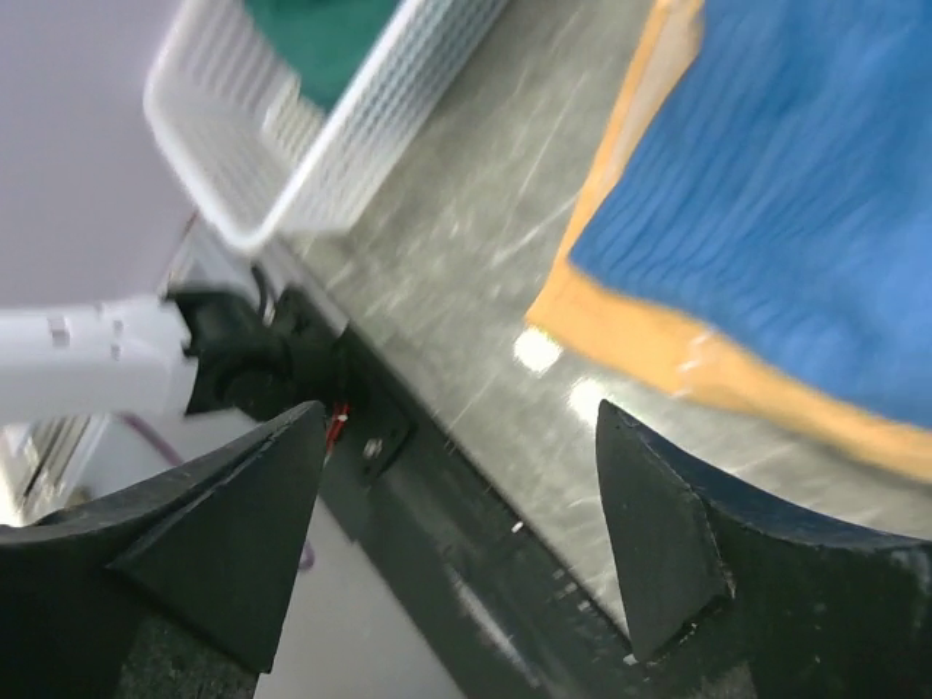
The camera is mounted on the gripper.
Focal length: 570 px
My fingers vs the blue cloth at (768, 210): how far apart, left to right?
Something like 16.5 cm to the right.

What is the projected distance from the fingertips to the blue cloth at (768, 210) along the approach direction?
The blue cloth at (768, 210) is 17.9 cm ahead.

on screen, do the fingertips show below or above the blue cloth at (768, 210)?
In the image, the fingertips are below the blue cloth at (768, 210).

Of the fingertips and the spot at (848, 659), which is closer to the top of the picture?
The fingertips are closer to the top edge than the spot at (848, 659).

